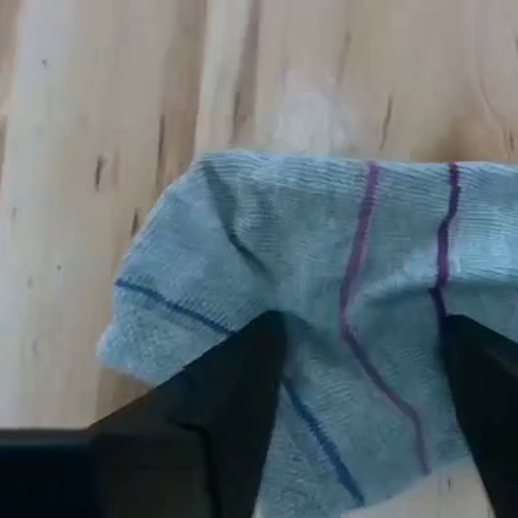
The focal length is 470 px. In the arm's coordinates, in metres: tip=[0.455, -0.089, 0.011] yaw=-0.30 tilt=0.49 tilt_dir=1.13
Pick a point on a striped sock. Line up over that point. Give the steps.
Striped sock: pixel (462, 301)
Spot straight below the gripper: (364, 344)
Offset right in the image ≈ 0.022 m
Offset up in the image ≈ 0.010 m
Image right, in the arm's axes = (cos(yaw), sin(yaw)) = (cos(-0.30), sin(-0.30)) = (0.955, -0.296)
Image up, in the arm's axes = (-sin(yaw), cos(yaw)) = (0.296, 0.955)
Move = offset right × image right + offset up × image up = 0.022 × (0.955, -0.296) + 0.010 × (0.296, 0.955) = (0.024, 0.003) m
Goal = tip + move = (0.455, -0.089) + (0.024, 0.003) = (0.479, -0.086) m
Distance to move = √(0.024² + 0.003²) = 0.024 m
Lined up before moving (within 0.02 m)? 0.024 ≥ 0.02, so no
